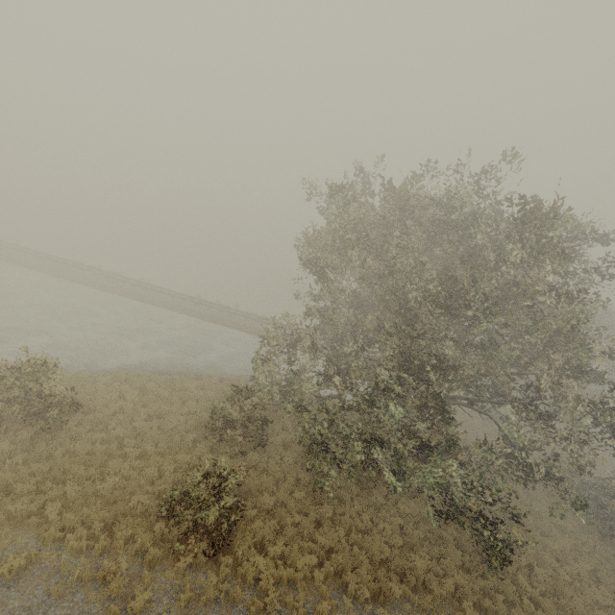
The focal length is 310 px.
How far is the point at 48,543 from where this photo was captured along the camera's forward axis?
9.11 metres

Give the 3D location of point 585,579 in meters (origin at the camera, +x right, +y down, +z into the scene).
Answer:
(12.88, 12.61, 14.23)

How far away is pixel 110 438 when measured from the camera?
1362 centimetres

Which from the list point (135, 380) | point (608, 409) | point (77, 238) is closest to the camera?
point (608, 409)

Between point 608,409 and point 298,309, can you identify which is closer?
point 608,409

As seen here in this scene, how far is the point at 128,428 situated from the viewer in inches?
546

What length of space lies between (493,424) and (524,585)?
18.1 metres

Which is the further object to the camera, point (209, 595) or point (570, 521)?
point (570, 521)

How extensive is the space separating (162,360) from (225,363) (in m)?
4.66

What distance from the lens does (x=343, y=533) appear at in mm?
12883

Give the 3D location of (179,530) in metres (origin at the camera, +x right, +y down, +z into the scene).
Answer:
(-4.46, 7.77, 10.70)

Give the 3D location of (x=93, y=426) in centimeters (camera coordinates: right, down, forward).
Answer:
(-975, 541, 1402)

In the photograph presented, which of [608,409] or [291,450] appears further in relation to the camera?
[291,450]

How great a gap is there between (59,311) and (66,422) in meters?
15.7

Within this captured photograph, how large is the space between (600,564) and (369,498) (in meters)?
12.1

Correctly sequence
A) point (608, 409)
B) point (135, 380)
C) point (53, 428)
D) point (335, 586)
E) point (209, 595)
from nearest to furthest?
point (209, 595) < point (608, 409) < point (335, 586) < point (53, 428) < point (135, 380)

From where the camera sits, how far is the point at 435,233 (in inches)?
454

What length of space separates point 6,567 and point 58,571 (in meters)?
1.24

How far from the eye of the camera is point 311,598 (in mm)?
9977
